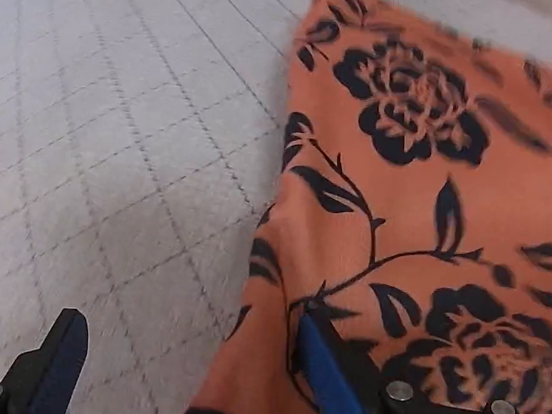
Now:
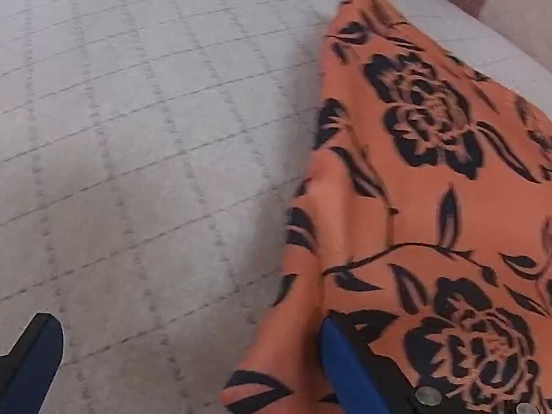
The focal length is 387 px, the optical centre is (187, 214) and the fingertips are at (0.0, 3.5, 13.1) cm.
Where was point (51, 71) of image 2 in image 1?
[39, 127]
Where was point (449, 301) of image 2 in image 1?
[448, 317]
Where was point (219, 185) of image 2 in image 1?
[196, 218]
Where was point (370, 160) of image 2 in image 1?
[345, 169]
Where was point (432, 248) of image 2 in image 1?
[428, 256]
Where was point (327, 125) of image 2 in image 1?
[291, 143]
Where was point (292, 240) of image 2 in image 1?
[254, 272]
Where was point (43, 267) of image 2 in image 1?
[35, 316]
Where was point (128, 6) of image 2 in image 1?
[108, 49]
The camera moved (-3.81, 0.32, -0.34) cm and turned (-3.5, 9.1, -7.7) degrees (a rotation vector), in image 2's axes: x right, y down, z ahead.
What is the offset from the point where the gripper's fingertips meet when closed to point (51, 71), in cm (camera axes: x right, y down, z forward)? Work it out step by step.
Same point in image 1: (39, 127)
Lens distortion: large, but it mostly cancels out here
With the camera's turn undone = (39, 127) rotated by (3.5, -9.1, 7.7) degrees = (-24, 69)
Disparity in x = -24 - 51 = -75 px
Pixels from centre = -24 - 187 = -211 px
Depth = (focal length * move right - pixels from centre * move ahead) / disparity = (387 * (-3.81) - (-211) * (-0.34)) / (-75) = (-1474.47 - 71.74) / (-75) = -1546.21 / (-75) = 20.6 cm
Right of the camera ~ -7.9 cm
Down from the camera ~ -8.4 cm
From the fingertips = (right, down, depth) - fingertips = (-7.9, -8.4, 20.6) - (0.0, 3.5, 13.1) = (-7.9, -11.9, 7.5) cm
Between the fingers? no
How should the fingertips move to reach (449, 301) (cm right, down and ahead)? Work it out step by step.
Same point in image 1: (448, 317)
Lens distortion: too large to triangulate
Estimated depth ~ 13.2 cm
Right of the camera ~ 11.0 cm
Down from the camera ~ 3.7 cm
From the fingertips = (right, down, depth) - fingertips = (11.0, 3.7, 13.2) - (0.0, 3.5, 13.1) = (11.0, 0.2, 0.1) cm
Between the fingers? no
